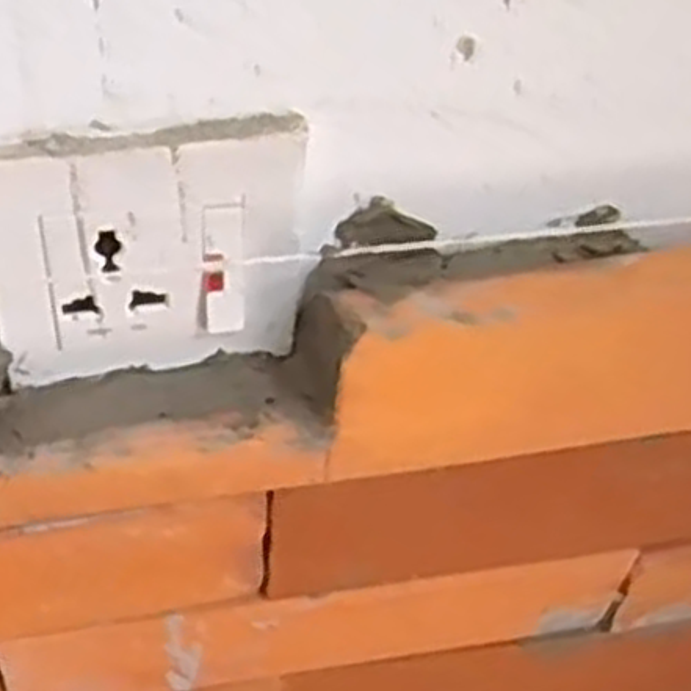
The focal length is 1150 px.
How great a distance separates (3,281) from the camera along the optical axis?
307 millimetres

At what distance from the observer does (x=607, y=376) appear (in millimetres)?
351

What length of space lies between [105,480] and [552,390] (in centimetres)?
13.3

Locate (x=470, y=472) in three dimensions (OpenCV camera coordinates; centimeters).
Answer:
(3.8, 4.0, 36.9)

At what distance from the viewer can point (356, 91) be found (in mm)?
297

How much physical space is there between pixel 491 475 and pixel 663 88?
12.3 centimetres

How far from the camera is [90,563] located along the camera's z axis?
0.36 meters

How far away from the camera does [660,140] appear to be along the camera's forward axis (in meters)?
0.33

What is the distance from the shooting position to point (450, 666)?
46.8 centimetres

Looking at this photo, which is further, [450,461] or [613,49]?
[450,461]

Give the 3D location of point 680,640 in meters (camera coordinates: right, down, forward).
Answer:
(0.138, 0.124, 0.494)

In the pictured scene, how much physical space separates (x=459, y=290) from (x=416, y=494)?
0.08 metres

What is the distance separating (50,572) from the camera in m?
0.36

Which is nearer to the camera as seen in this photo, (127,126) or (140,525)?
(127,126)

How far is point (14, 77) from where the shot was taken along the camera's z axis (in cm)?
27.2

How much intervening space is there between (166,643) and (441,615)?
105 millimetres

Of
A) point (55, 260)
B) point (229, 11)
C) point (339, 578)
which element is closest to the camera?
point (229, 11)

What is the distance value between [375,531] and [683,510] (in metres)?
0.11

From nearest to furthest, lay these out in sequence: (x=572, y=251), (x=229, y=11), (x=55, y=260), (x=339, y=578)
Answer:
(x=229, y=11) → (x=55, y=260) → (x=572, y=251) → (x=339, y=578)

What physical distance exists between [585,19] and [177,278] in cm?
12.0

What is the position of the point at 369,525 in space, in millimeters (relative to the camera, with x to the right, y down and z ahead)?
(7, 59, 378)

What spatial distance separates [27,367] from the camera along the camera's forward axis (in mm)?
330

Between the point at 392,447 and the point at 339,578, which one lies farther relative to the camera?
the point at 339,578
